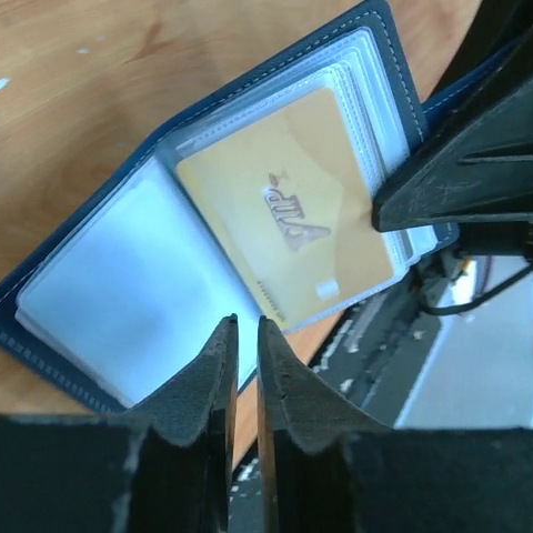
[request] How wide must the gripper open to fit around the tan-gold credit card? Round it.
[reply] 6 cm
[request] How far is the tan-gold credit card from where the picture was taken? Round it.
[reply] 17 cm
